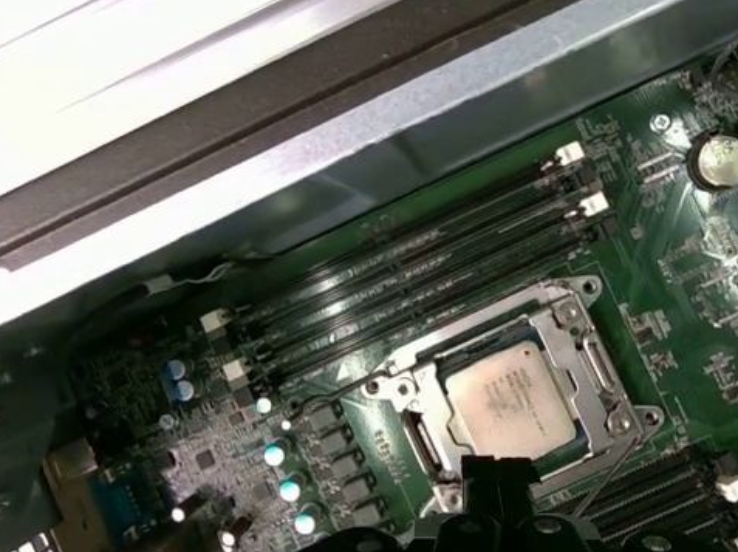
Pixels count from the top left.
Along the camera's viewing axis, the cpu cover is two hundred thirty-two millimetres out.
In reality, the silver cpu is forty millimetres wide.
